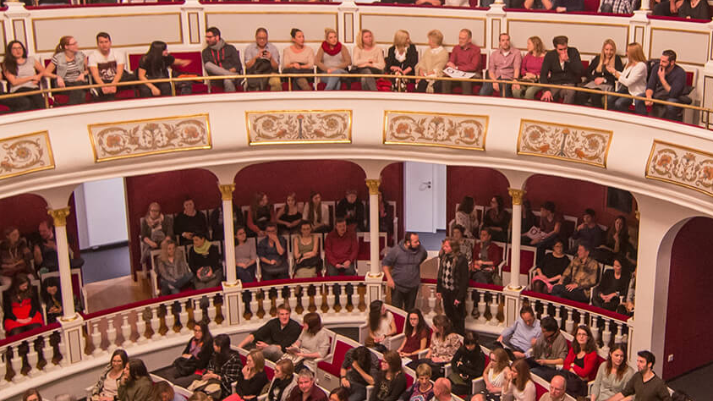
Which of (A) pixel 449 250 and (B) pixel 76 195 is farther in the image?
(B) pixel 76 195

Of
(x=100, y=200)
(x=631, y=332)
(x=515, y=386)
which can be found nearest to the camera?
(x=515, y=386)

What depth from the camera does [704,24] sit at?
422 inches

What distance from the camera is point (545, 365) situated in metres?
10.0

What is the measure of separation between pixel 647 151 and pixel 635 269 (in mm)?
2181

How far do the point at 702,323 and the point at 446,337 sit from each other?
3.78m

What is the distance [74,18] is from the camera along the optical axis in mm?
12780

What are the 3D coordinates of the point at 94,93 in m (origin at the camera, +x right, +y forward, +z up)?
(-3.33, 11.63, 1.43)

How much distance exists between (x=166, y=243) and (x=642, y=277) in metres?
6.77

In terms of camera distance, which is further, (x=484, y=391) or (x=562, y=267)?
(x=562, y=267)

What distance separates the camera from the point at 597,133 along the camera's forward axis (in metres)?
10.6

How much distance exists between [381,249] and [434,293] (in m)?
2.50

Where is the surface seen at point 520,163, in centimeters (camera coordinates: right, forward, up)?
(232, 1158, 51)

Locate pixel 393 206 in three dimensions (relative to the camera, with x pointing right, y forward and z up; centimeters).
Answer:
(73, 1542, -10)

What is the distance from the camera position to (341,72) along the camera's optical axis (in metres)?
12.1

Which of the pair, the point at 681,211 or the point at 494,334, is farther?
the point at 494,334

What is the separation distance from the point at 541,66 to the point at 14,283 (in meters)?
7.97

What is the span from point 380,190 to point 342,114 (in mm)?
2766

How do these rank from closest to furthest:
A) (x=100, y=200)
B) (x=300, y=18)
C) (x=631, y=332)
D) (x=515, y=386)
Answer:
(x=515, y=386) → (x=631, y=332) → (x=300, y=18) → (x=100, y=200)

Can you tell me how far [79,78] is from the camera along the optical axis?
38.1 feet

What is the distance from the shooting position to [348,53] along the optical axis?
12.8 metres

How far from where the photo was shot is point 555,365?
10.0 meters

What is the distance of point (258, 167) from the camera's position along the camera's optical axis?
15032mm
